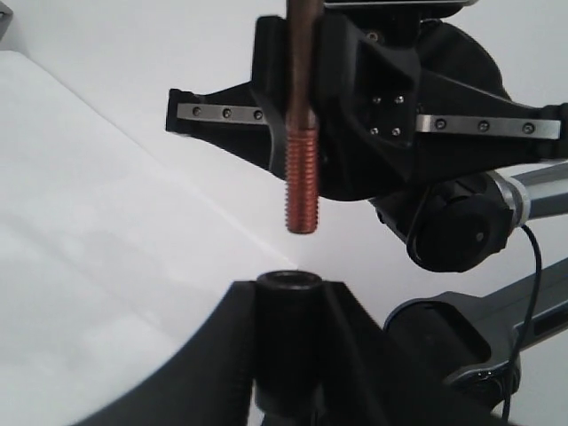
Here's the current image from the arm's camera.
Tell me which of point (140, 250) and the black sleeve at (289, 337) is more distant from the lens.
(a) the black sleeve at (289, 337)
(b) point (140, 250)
(b)
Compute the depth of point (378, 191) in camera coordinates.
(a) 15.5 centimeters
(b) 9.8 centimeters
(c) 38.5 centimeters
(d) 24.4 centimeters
(a)
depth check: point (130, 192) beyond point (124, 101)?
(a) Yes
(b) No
(b)
